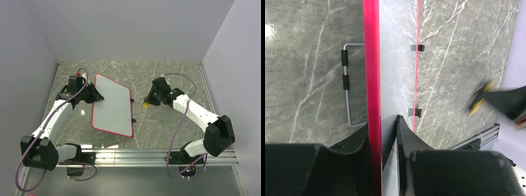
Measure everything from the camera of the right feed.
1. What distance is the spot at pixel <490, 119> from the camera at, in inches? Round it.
28 inches.
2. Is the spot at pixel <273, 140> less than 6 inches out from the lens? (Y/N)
N.
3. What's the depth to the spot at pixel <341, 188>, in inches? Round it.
2 inches.
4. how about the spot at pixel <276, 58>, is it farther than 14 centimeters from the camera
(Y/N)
Y.
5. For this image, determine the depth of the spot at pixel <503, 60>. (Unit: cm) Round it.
64 centimeters.
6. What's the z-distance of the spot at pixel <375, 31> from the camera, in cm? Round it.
7 centimeters.
